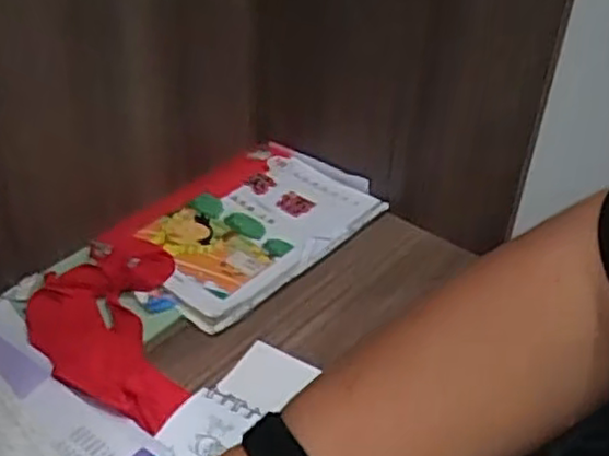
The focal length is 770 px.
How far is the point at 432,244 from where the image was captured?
81.0cm

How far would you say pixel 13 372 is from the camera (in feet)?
2.041

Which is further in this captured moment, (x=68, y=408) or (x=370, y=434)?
(x=68, y=408)

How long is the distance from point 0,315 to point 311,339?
0.928 feet

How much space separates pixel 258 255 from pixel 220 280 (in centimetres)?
5.4

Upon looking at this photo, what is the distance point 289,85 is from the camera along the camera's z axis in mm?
1024

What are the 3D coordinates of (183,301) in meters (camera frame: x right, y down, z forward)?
(-0.114, 0.069, 0.725)

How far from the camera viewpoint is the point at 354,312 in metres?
0.742

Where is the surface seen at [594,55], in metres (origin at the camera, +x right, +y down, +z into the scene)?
(0.413, -0.246, 1.119)

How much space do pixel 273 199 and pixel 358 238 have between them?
0.110 meters

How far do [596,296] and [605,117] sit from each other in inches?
40.70

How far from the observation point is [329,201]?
2.825 ft

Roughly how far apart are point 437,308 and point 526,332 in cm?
3.9

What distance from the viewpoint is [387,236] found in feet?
2.652

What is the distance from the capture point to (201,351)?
0.691 meters

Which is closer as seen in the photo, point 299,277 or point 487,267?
point 487,267

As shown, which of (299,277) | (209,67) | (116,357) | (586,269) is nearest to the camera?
(586,269)

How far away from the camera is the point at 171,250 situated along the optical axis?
764 mm

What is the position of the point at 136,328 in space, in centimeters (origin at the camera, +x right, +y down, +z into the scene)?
(-15.3, 9.2, 70.1)

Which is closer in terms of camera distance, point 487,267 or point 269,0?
point 487,267

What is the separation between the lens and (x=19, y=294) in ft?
2.371

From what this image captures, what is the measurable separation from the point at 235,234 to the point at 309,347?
6.17 inches

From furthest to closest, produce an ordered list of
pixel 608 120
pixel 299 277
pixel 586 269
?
pixel 608 120, pixel 299 277, pixel 586 269
